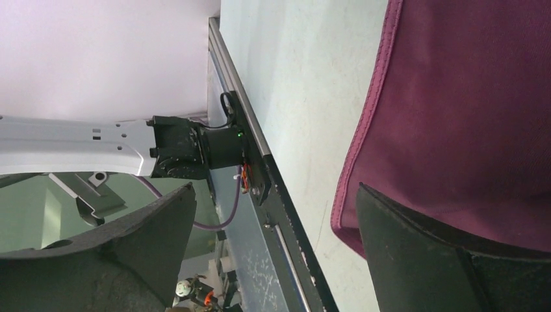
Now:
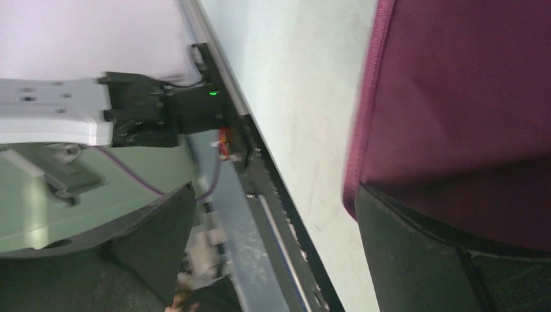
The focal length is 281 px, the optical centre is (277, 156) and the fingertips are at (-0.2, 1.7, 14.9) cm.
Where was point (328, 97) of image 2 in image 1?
[336, 150]
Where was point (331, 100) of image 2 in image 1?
[338, 153]
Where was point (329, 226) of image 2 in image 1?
[334, 253]
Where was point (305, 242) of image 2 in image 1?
[314, 267]
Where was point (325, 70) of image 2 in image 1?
[334, 130]
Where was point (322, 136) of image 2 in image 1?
[330, 181]
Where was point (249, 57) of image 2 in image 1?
[272, 107]
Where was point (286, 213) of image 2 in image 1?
[298, 242]
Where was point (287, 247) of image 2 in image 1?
[298, 273]
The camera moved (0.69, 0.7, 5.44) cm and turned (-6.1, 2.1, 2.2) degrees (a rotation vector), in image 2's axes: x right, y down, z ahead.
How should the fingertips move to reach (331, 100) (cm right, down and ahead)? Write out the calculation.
Match in image 1: (338, 153)
Lens distortion: small
Corrected for the turn = (338, 153) rotated by (6.1, -2.1, -2.2) degrees = (327, 121)
Disparity in y = 121 - 100 = 21 px
Pixels from centre = 121 - 156 = -35 px
Depth = (focal length * move down - pixels from centre * move ahead) / disparity = (281 * 0.7 - (-35) * 5.44) / 21 = (196.7 - (-190.4)) / 21 = 387.1 / 21 = 18.4 cm
Right of the camera = (x - centre x) * depth / focal length = (331 - 277) * 18.4 / 281 = 3.5 cm
Down from the camera = (y - centre y) * depth / focal length = (100 - 156) * 18.4 / 281 = -3.7 cm
Offset = (right, down, depth) - fingertips = (3.5, -3.7, 18.4) - (-0.2, 1.7, 14.9) = (3.7, -5.4, 3.5) cm
Between the fingers? no
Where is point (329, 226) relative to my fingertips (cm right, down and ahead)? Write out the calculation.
Match in image 1: (334, 253)
Lens distortion: small
Corrected for the turn = (334, 253) rotated by (6.1, -2.1, -2.2) degrees = (325, 218)
Disparity in y = 218 - 226 = -8 px, too small to triangulate
Depth: about 21.7 cm
Right of the camera = (x - centre x) * depth / focal length = (329 - 277) * 21.7 / 281 = 4.0 cm
Down from the camera = (y - centre y) * depth / focal length = (226 - 156) * 21.7 / 281 = 5.4 cm
Offset = (right, down, depth) - fingertips = (4.0, 5.4, 21.7) - (-0.2, 1.7, 14.9) = (4.2, 3.7, 6.8) cm
Between the fingers? no
